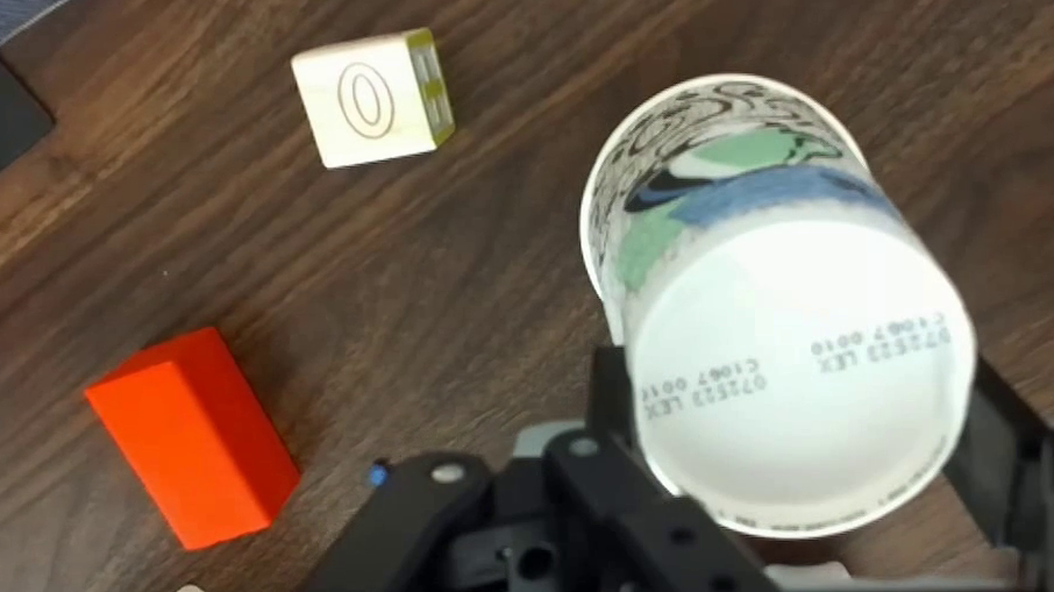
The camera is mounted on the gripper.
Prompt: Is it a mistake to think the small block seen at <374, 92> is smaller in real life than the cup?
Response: no

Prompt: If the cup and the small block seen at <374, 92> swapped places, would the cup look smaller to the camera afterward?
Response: yes

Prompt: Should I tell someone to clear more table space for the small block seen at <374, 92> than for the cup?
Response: no

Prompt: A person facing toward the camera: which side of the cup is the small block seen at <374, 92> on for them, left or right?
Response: right

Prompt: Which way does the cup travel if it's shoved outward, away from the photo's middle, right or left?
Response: right

